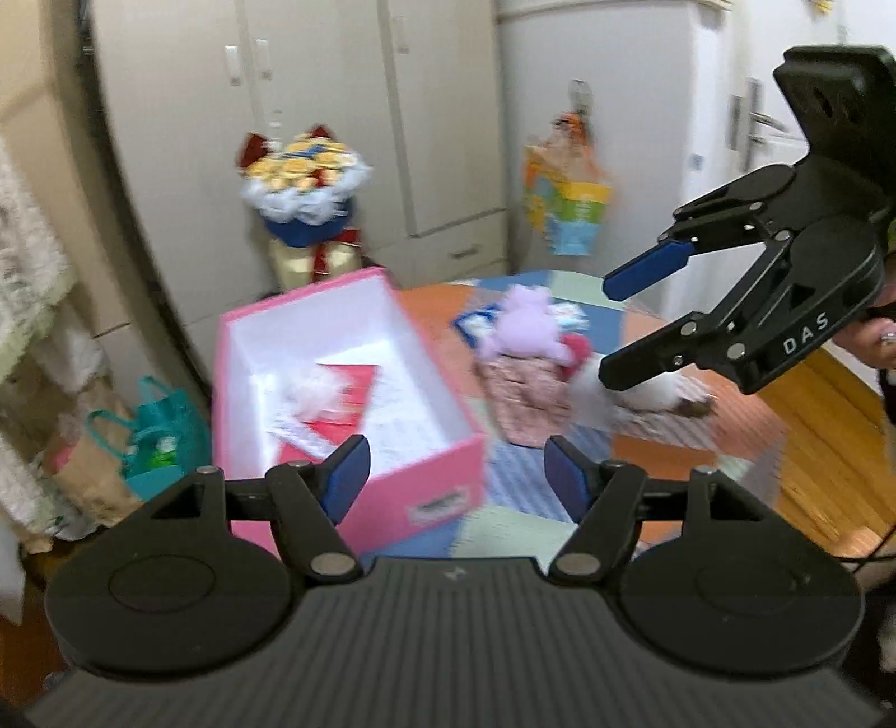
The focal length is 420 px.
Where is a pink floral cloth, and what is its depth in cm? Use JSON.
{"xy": [527, 395], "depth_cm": 43.4}
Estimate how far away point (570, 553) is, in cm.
6.2
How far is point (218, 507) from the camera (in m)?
0.07
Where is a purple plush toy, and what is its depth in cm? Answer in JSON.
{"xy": [527, 330], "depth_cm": 46.2}
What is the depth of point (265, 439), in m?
0.43
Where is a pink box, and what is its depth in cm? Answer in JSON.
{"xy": [412, 441], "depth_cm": 42.8}
